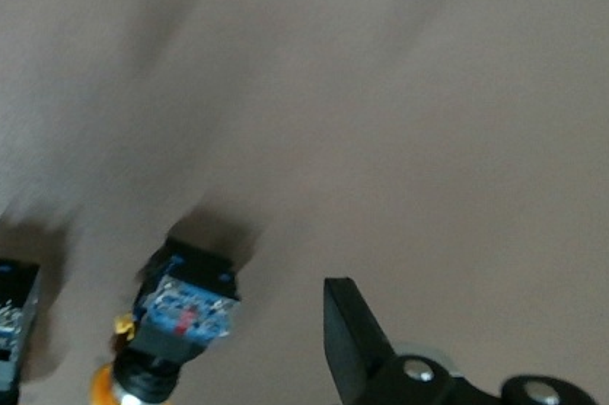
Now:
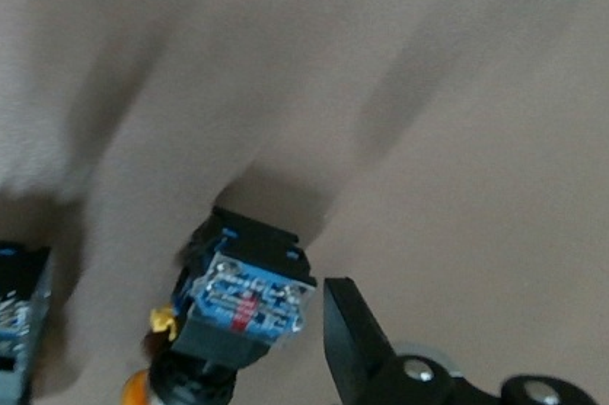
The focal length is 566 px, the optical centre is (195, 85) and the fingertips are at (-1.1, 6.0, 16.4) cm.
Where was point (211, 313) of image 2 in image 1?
[159, 320]
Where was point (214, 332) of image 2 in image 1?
[162, 335]
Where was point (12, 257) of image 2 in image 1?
[9, 272]
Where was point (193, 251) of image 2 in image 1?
[149, 271]
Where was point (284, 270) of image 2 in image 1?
[217, 289]
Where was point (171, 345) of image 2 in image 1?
[129, 344]
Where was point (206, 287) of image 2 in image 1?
[156, 301]
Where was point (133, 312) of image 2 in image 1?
[102, 317]
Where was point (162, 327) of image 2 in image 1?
[123, 329]
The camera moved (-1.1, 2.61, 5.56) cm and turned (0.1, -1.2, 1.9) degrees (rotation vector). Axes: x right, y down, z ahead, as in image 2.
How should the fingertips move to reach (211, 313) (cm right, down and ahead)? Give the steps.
Match in image 1: (159, 320)
Lens distortion: small
Corrected for the turn = (159, 320) rotated by (-0.1, 1.2, -1.9) degrees = (179, 322)
Shift in x = 179 - 211 = -32 px
Pixels from centre = 179 - 195 = -16 px
Depth = (focal length * move right - pixels from centre * move ahead) / shift = (566 * (-1.1) - (-16) * 5.56) / (-32) = (-622.6 - (-88.96)) / (-32) = -533.64 / (-32) = 16.7 cm
Right of the camera = (x - centre x) * depth / focal length = (211 - 195) * 16.7 / 566 = 0.5 cm
Down from the camera = (y - centre y) * depth / focal length = (313 - 85) * 16.7 / 566 = 6.7 cm
Offset = (right, down, depth) - fingertips = (0.5, 6.7, 16.7) - (-1.1, 6.0, 16.4) = (1.6, 0.7, 0.3) cm
If I closed now, would that point be between the fingertips? yes
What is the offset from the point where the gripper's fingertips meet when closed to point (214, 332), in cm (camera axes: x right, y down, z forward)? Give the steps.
Match in image 1: (162, 335)
Lens distortion: small
Corrected for the turn = (162, 335) rotated by (-0.1, 1.2, -1.9) degrees = (182, 337)
Shift in x = 182 - 214 = -32 px
Pixels from centre = 182 - 195 = -13 px
Depth = (focal length * move right - pixels from centre * move ahead) / shift = (566 * (-1.1) - (-13) * 5.56) / (-32) = (-622.6 - (-72.28)) / (-32) = -550.32 / (-32) = 17.2 cm
Right of the camera = (x - centre x) * depth / focal length = (214 - 195) * 17.2 / 566 = 0.6 cm
Down from the camera = (y - centre y) * depth / focal length = (332 - 85) * 17.2 / 566 = 7.5 cm
Offset = (right, down, depth) - fingertips = (0.6, 7.5, 17.2) - (-1.1, 6.0, 16.4) = (1.7, 1.5, 0.8) cm
If I closed now, would that point be between the fingertips? maybe
